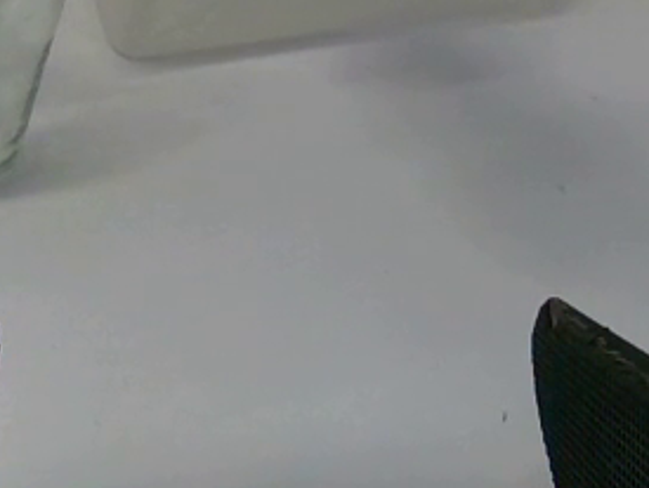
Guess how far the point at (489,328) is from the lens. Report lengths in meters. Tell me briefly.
From where the picture was taken, the point at (489,328) is about 0.514 meters away.
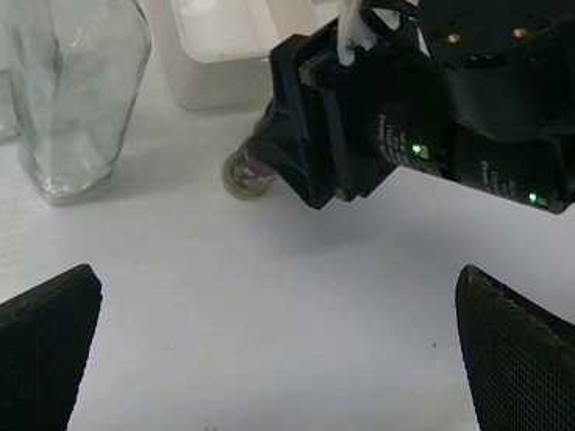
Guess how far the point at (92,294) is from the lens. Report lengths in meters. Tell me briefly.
From where the picture was taken, the point at (92,294) is about 0.145 meters away.
